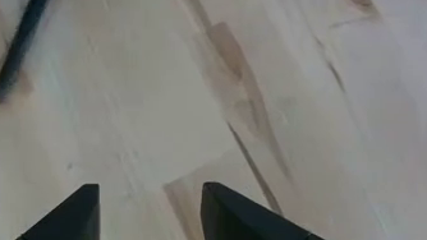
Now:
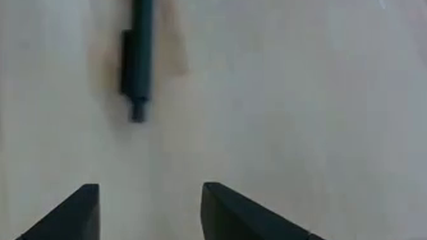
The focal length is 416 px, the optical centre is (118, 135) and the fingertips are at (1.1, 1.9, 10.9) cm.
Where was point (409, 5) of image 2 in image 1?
[170, 1]
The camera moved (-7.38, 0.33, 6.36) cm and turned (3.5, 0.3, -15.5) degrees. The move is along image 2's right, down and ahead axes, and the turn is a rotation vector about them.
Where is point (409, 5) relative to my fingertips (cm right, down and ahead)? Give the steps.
In image 1: (170, 1)
Lens distortion: small
Without the rotation = (170, 1) rotated by (-3.5, -0.3, 15.5) degrees = (197, 46)
Parallax in x = 197 - 409 = -212 px
Pixels from centre = 197 - 118 = 79 px
Depth = (focal length * move right - pixels from centre * move ahead) / parallax = (416 * (-7.38) - 79 * 6.36) / (-212) = (-3070.08 - 502.44) / (-212) = -3572.52 / (-212) = 16.9 cm
Right of the camera ≈ 12.0 cm
Down from the camera ≈ -5.3 cm
Offset = (right, down, depth) - fingertips = (12.0, -5.3, 16.9) - (1.1, 1.9, 10.9) = (10.9, -7.2, 6.0) cm
Would closing now pinch that exact spot? no
